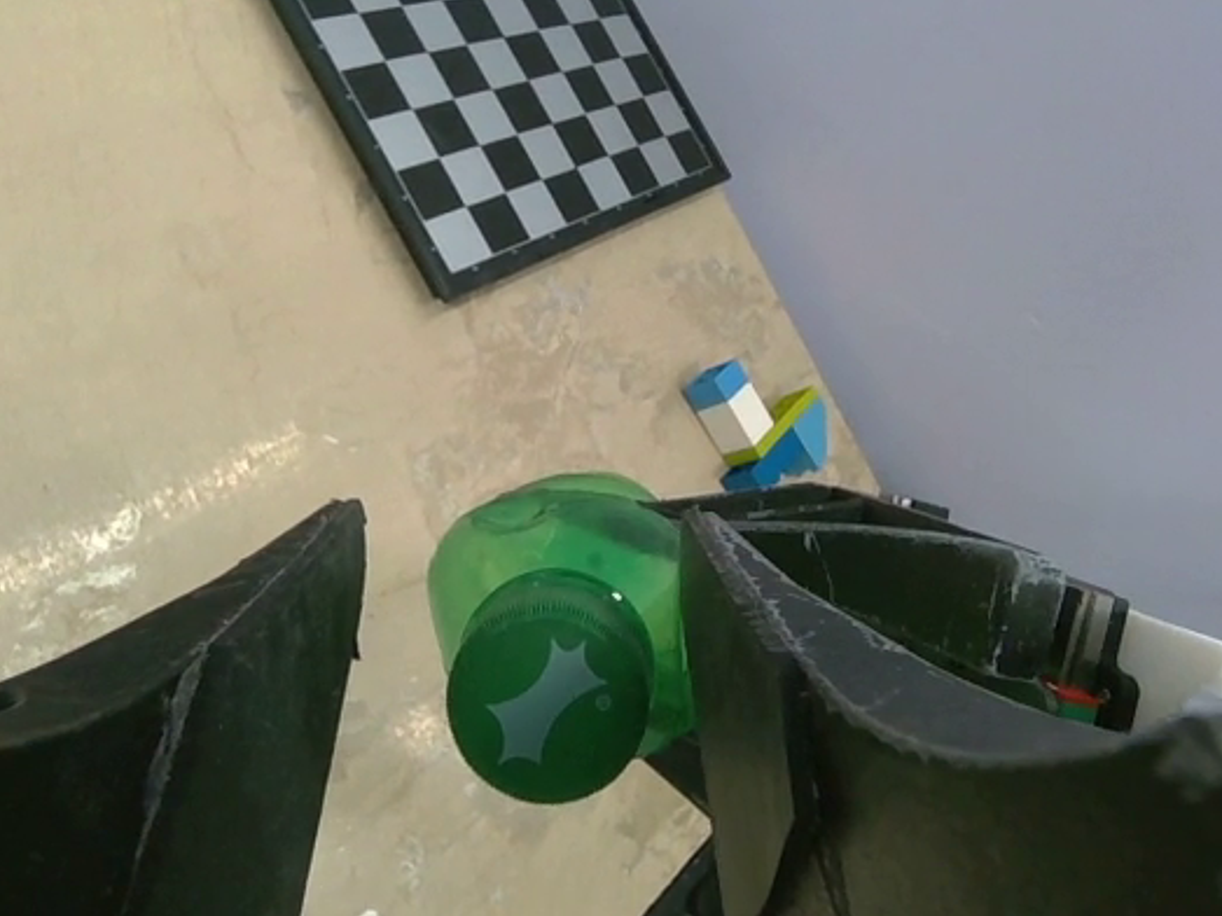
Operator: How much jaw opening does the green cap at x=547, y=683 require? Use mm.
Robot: 29 mm.
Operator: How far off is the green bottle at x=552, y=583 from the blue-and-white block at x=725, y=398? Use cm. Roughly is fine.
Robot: 52 cm.
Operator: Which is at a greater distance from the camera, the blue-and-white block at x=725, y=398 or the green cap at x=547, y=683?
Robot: The blue-and-white block.
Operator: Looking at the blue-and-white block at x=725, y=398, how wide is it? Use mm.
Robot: 45 mm.
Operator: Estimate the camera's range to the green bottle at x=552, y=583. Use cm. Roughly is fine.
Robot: 14 cm.
